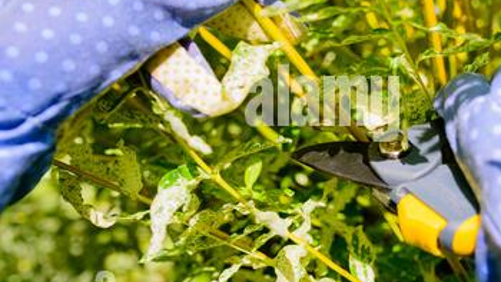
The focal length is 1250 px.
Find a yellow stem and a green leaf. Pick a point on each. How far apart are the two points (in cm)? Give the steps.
Yellow stem: pixel (278, 36), depth ~ 65.0 cm
Green leaf: pixel (168, 205), depth ~ 65.6 cm
Offset across the image ~ 10.5 cm
Depth offset = 65.6 - 65.0 = 0.6 cm
Distance = sqrt(offset across the image**2 + depth offset**2) = sqrt(10.5**2 + 0.6**2) = 10.5 cm
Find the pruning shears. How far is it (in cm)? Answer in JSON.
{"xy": [410, 185], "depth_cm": 63.6}
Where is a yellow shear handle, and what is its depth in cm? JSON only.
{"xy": [433, 226], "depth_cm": 61.4}
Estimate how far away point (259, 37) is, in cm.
65.4
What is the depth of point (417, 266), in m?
0.85
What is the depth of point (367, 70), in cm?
69.8
